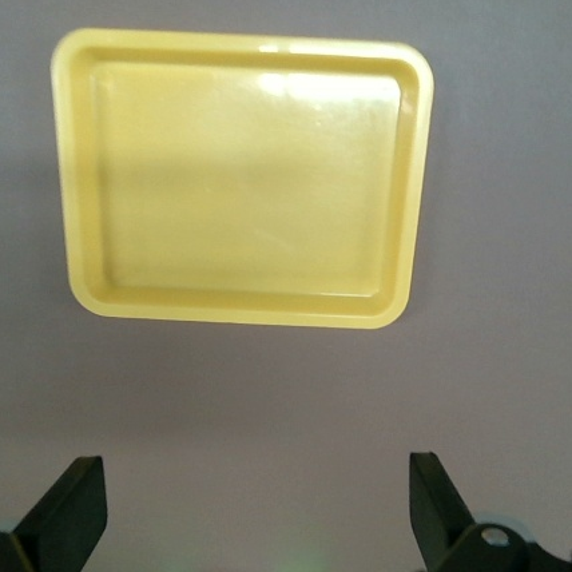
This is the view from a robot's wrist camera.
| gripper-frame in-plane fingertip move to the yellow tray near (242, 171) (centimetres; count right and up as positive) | -3, 12 |
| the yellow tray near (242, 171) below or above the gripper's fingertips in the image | above |
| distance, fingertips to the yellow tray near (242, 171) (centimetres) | 37 |
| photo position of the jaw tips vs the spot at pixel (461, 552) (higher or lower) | higher |
